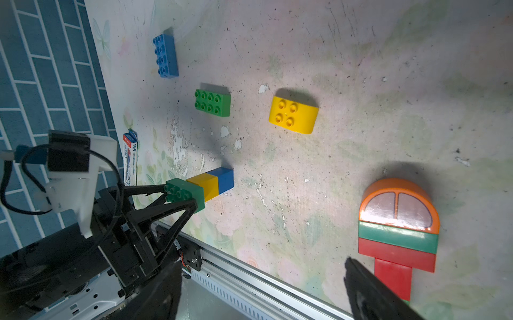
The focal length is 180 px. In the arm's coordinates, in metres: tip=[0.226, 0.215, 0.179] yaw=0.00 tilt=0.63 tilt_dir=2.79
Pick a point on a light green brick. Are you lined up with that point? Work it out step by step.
Light green brick: at (212, 102)
Spot straight below the gripper: (335, 179)
Offset right in the picture ≈ -0.192 m
Offset up in the picture ≈ 0.091 m
Picture right, in the arm's axes = (cos(yaw), sin(yaw)) = (cos(0.00), sin(0.00)) = (1.000, 0.000)
Picture up, in the arm's axes = (-sin(yaw), cos(yaw)) = (0.000, 1.000)
Move = offset right × picture right + offset up × picture up = -0.192 × (1.000, 0.000) + 0.091 × (0.000, 1.000) = (-0.192, 0.091) m
New position = tip + move = (0.226, 0.215) + (-0.192, 0.091) = (0.034, 0.306) m
Distance to move = √((-0.192)² + 0.091²) = 0.212 m
Lined up (within 0.02 m)? 0.212 ≥ 0.02, so no
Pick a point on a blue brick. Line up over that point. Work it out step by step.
Blue brick: at (165, 55)
Spot straight below the gripper: (335, 179)
Offset right in the picture ≈ -0.315 m
Offset up in the picture ≈ 0.174 m
Picture right, in the arm's axes = (cos(yaw), sin(yaw)) = (cos(0.00), sin(0.00)) = (1.000, 0.000)
Picture up, in the arm's axes = (-sin(yaw), cos(yaw)) = (0.000, 1.000)
Move = offset right × picture right + offset up × picture up = -0.315 × (1.000, 0.000) + 0.174 × (0.000, 1.000) = (-0.315, 0.174) m
New position = tip + move = (0.226, 0.215) + (-0.315, 0.174) = (-0.089, 0.389) m
Distance to move = √((-0.315)² + 0.174²) = 0.360 m
Lined up to begin with (within 0.02 m)? 0.360 ≥ 0.02, so no
